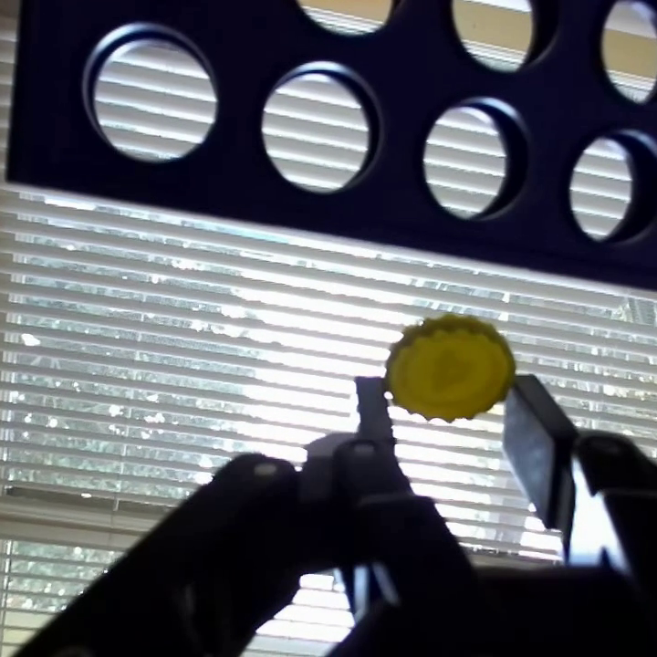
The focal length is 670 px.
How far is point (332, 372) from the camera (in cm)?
76.7
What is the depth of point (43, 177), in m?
0.135
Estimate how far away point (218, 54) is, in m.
0.136
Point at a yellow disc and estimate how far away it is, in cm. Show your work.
Pixel: (453, 361)
Edges: (388, 359), (513, 376)
Apparent span = √((513 - 388)² + (376 - 359)²) = 126 px
True span ≈ 3.1 cm
Depth = focal length × true span / apparent span = 670 × 3.1 / 126 = 16.5 cm
